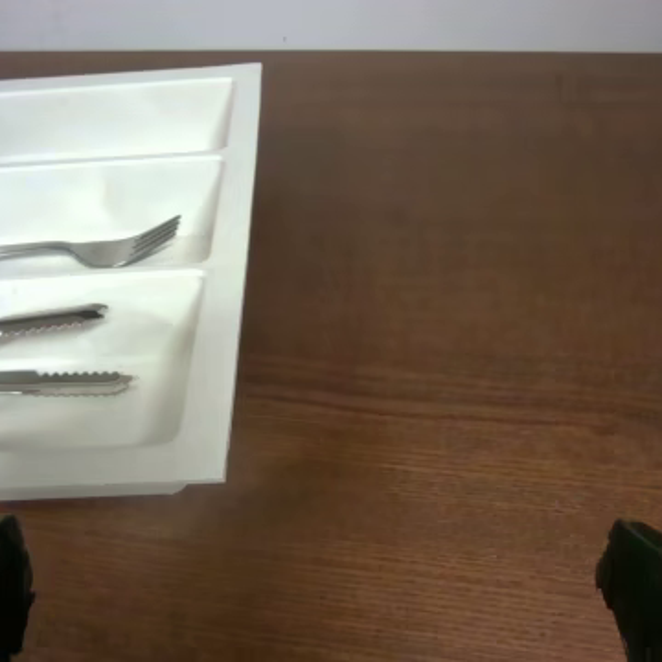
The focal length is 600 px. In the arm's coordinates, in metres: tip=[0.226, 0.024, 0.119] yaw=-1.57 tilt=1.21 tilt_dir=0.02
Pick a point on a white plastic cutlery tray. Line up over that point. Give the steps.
White plastic cutlery tray: at (113, 127)
Going straight down, the gripper lands: below the picture
Error right in the picture ≈ -0.156 m
Error up in the picture ≈ 0.367 m
Picture right, in the arm's axes = (cos(yaw), sin(yaw)) = (cos(-1.57), sin(-1.57)) = (0.001, -1.000)
Picture up, in the arm's axes = (-sin(yaw), cos(yaw)) = (1.000, 0.001)
Move = error right * picture right + error up * picture up = -0.156 * (0.001, -1.000) + 0.367 * (1.000, 0.001) = (0.367, 0.156) m
Target = tip + move = (0.226, 0.024) + (0.367, 0.156) = (0.593, 0.180) m
Distance to move = sqrt(0.367^2 + 0.156^2) = 0.399 m
Lined up already (within 0.02 m)? 0.399 >= 0.02, so no
